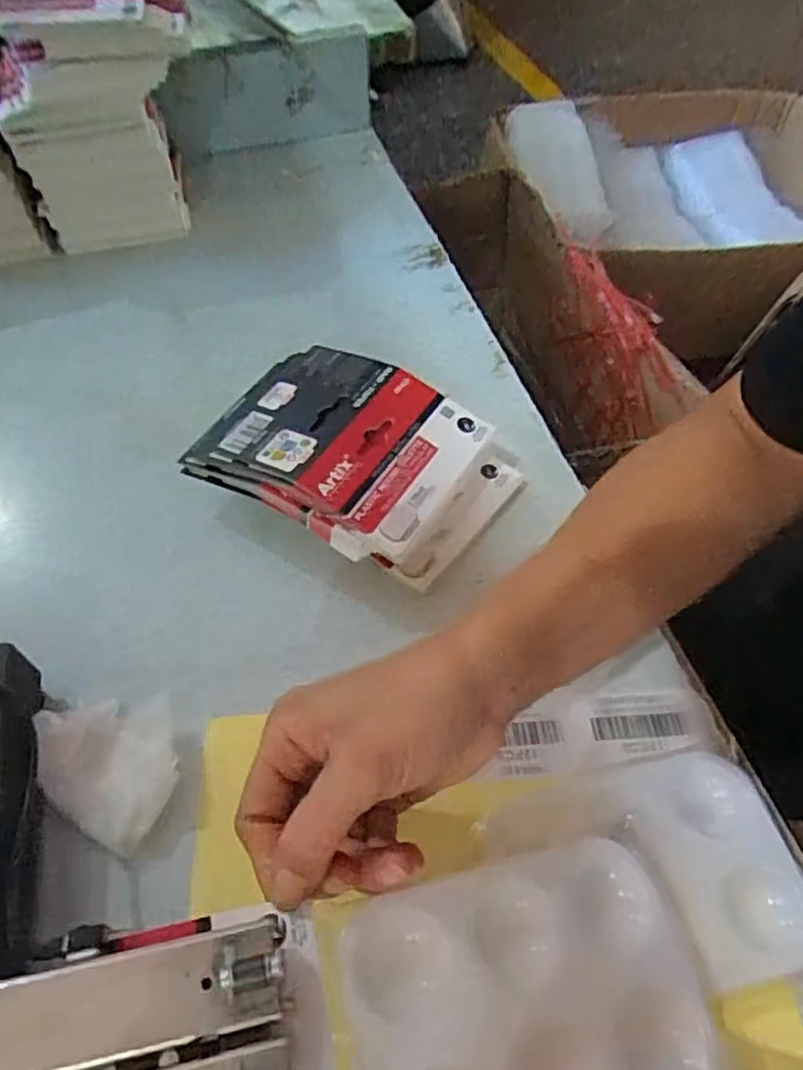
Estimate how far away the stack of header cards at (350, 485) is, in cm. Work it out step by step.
Edge pixels: (241, 397), (489, 525)
Real size ≈ 16.2 cm
Size in pixels = √((489 - 241)² + (525 - 397)²) = 279 px
Focal length ≈ 680 px
Distance from the camera = focal length × real size / size in pixels = 680 × 16.2 / 279 = 39.5 cm
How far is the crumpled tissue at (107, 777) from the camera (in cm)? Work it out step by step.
Edge pixels: (114, 700), (114, 854)
Real size ≈ 7.1 cm
Size in pixels = 854 - 700 = 154 px
Distance from the camera = focal length × real size / size in pixels = 680 × 7.1 / 154 = 31.4 cm
